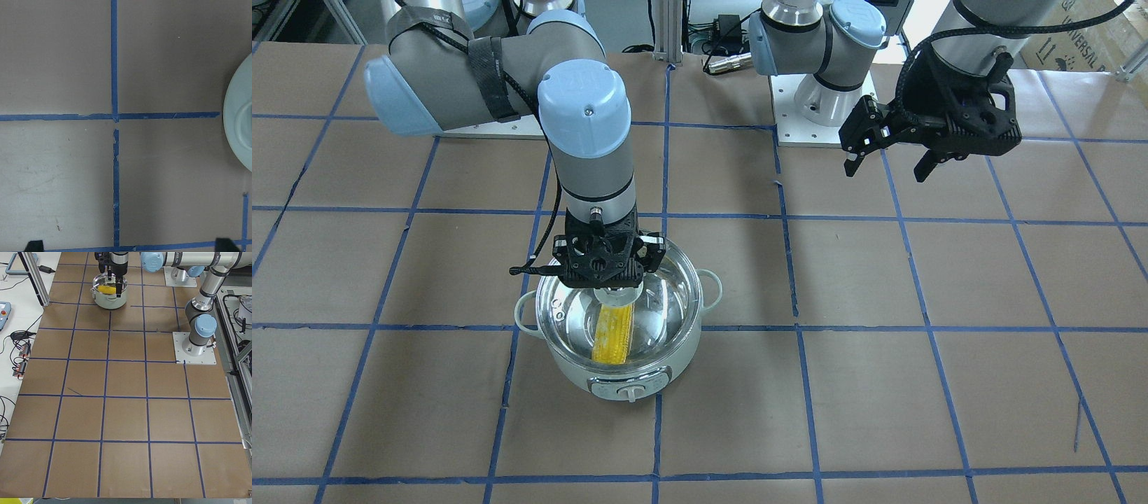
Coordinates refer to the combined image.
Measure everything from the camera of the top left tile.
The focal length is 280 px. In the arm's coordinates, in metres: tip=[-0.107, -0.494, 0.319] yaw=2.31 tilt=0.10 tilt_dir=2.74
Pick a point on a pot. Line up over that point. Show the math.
Pot: pixel (248, 138)
Going straight down, the gripper lands at: (97, 166)
Gap right in the picture ≈ 0.206 m
Gap up in the picture ≈ 0.046 m
Picture right, in the arm's axes = (cos(yaw), sin(yaw)) = (cos(2.31), sin(2.31)) = (-0.674, 0.739)
Picture up, in the arm's axes = (-sin(yaw), cos(yaw)) = (-0.739, -0.674)
Move = gap right × picture right + gap up × picture up = 0.206 × (-0.674, 0.739) + 0.046 × (-0.739, -0.674) = (-0.173, 0.121) m
Target = tip + move = (-0.107, -0.494) + (-0.173, 0.121) = (-0.280, -0.373) m
Distance to move = √((-0.173)² + 0.121²) = 0.211 m
Already lined up (within 0.02 m)? 0.211 ≥ 0.02, so no
